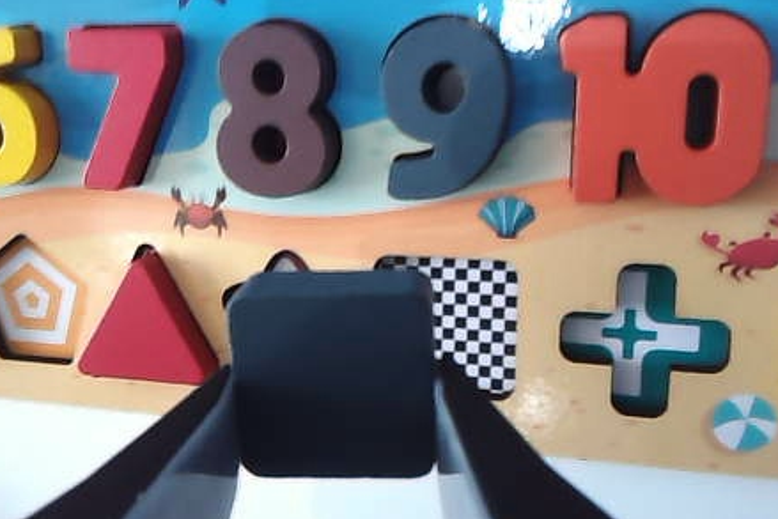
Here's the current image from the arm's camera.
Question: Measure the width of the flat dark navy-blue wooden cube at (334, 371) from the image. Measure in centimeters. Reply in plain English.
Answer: roughly 2.9 cm

